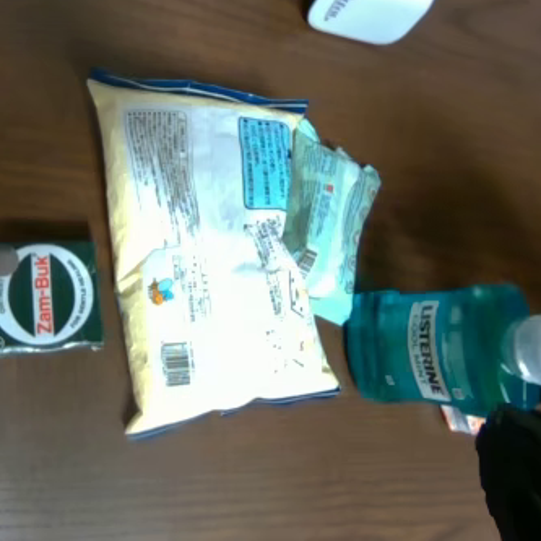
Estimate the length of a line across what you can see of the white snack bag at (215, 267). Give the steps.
True span ≈ 19.4 cm
Edge pixels: (195, 84), (232, 408)
Span in the image = √((232 − 195)² + (408 − 84)²) = 326 px
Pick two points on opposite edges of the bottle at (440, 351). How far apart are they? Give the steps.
True span ≈ 6.3 cm
Edge pixels: (437, 292), (444, 403)
Span in the image = √((444 − 437)² + (403 − 292)²) = 111 px
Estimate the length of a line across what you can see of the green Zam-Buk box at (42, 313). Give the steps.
True span ≈ 5.9 cm
Edge pixels: (38, 244), (45, 351)
Span in the image = √((45 − 38)² + (351 − 244)²) = 107 px
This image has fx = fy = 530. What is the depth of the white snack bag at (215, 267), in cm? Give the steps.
Distance from the camera = focal length × true span / span in the image = 530 × 19.4 / 326 = 31.5 cm
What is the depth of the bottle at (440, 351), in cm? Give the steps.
Distance from the camera = focal length × true span / span in the image = 530 × 6.3 / 111 = 30.1 cm
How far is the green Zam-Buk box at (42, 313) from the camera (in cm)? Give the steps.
Distance from the camera = focal length × true span / span in the image = 530 × 5.9 / 107 = 29.2 cm
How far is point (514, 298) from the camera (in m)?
0.28
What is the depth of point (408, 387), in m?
0.32
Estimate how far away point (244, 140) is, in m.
0.30
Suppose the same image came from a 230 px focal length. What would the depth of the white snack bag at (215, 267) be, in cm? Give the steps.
Distance from the camera = focal length × true span / span in the image = 230 × 19.4 / 326 = 13.7 cm
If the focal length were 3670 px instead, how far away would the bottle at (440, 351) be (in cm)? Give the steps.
Distance from the camera = focal length × true span / span in the image = 3670 × 6.3 / 111 = 208.3 cm
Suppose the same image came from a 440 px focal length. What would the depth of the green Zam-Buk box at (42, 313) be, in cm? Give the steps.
Distance from the camera = focal length × true span / span in the image = 440 × 5.9 / 107 = 24.3 cm
